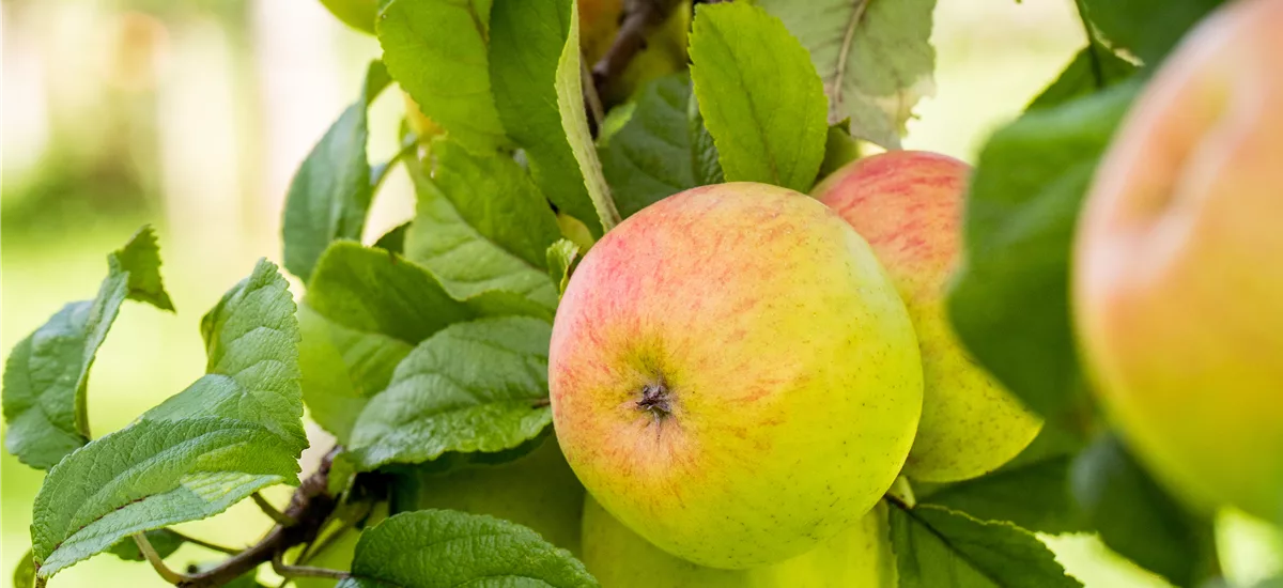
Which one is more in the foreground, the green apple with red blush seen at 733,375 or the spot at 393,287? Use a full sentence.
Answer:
Depth-wise, of the green apple with red blush seen at 733,375 and the spot at 393,287, the nearer is the green apple with red blush seen at 733,375.
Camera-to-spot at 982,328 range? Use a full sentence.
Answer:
Measured from the camera, the spot at 982,328 is 23.6 cm away.
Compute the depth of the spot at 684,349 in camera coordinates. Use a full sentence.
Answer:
The image puts the spot at 684,349 at a depth of 35.0 cm.
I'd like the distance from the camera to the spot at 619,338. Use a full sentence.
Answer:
The spot at 619,338 is at a depth of 36.2 cm.
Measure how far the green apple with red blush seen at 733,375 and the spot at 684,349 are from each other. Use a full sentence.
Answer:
In the real scene, the green apple with red blush seen at 733,375 and the spot at 684,349 are separated by 1.3 cm, point to point.
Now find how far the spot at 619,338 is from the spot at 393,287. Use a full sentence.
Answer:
The 3D distance between the spot at 393,287 and the spot at 619,338 comes to 11.9 cm.
